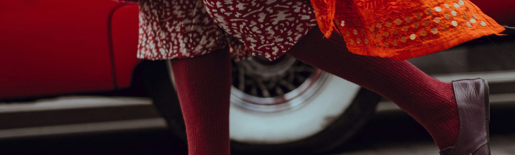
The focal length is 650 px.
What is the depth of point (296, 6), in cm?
114.5
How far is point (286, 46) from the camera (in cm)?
117.1
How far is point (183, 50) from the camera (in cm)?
126.4
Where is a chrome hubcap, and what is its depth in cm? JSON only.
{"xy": [274, 84], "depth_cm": 187.9}
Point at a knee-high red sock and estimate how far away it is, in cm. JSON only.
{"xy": [388, 84], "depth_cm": 119.1}
